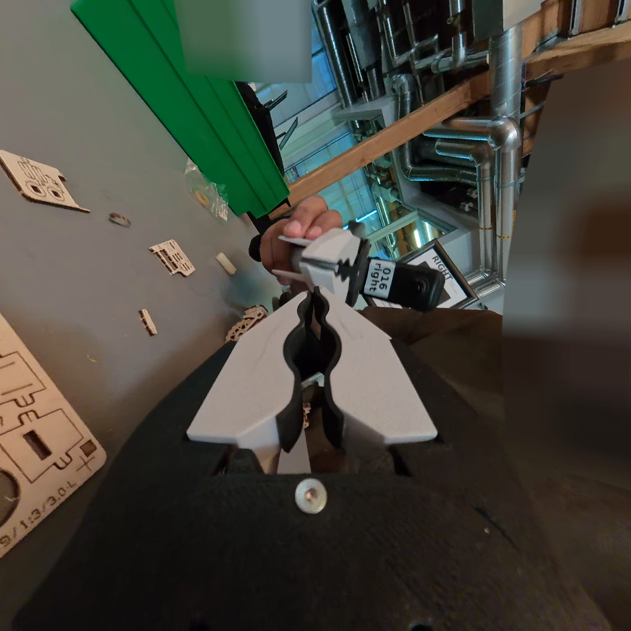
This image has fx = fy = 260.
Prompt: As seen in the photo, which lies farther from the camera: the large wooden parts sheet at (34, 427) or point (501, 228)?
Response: It's point (501, 228).

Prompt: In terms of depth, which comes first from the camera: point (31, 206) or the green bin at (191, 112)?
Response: Going with point (31, 206).

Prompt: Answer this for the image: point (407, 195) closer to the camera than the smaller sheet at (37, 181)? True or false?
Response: False.

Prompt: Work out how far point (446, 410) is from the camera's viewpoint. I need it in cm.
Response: Approximately 7.1 cm.

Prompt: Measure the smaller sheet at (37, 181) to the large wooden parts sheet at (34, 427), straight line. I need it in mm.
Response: ~112 mm

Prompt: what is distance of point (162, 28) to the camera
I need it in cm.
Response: 26.2 cm from the camera.

